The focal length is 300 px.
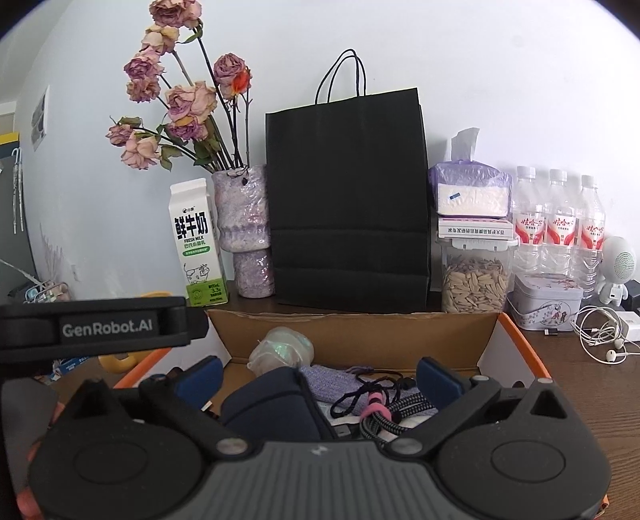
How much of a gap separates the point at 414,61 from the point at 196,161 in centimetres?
42.5

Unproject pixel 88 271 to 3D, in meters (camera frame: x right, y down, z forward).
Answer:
(-1.074, -0.082, 1.069)

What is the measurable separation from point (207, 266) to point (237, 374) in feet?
0.830

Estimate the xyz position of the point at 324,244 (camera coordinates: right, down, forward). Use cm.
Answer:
(0.6, -6.8, 45.2)

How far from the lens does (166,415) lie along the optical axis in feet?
0.212

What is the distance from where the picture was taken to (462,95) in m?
0.373

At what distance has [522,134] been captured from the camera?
356 millimetres

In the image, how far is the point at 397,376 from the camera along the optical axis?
29.6 centimetres

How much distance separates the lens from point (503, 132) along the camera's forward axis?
369mm

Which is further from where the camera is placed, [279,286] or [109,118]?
[109,118]

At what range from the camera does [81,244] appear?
1029 mm

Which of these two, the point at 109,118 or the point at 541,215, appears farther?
the point at 109,118

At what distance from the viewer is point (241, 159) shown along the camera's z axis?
0.478 meters

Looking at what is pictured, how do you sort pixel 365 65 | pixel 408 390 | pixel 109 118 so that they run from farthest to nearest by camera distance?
pixel 109 118
pixel 365 65
pixel 408 390

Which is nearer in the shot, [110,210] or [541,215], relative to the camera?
[541,215]

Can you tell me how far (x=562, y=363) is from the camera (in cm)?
26.0

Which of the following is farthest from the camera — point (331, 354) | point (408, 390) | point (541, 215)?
point (541, 215)

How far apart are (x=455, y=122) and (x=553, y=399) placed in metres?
0.478

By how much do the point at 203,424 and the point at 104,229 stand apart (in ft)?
3.874

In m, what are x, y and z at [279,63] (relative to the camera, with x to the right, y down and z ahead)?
(-0.081, -0.446, 0.461)

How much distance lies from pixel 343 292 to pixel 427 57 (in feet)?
1.427

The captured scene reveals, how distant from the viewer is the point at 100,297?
108.7 centimetres

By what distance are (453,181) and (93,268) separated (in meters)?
1.378
